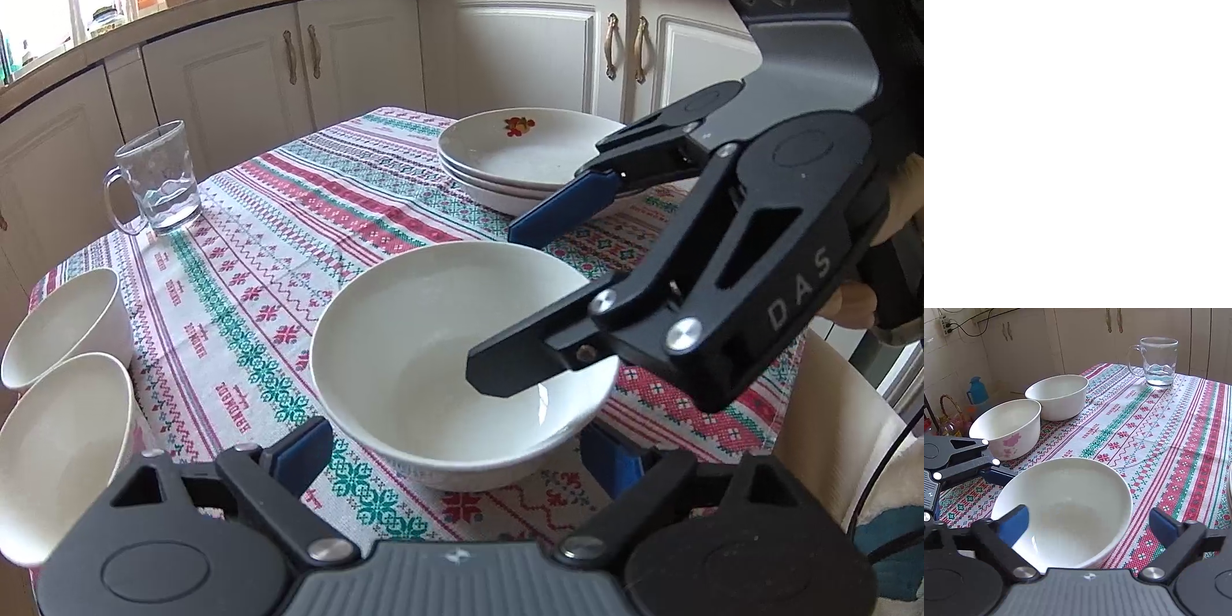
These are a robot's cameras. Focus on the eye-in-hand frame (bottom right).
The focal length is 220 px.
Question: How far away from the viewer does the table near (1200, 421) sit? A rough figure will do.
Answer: 12 in.

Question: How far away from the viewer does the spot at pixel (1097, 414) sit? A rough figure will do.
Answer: 14 in.

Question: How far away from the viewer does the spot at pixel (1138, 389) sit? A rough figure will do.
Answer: 17 in.

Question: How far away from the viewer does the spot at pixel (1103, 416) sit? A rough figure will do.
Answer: 14 in.

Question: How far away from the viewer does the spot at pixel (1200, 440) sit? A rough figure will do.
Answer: 11 in.

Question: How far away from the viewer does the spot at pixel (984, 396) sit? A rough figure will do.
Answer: 60 in.

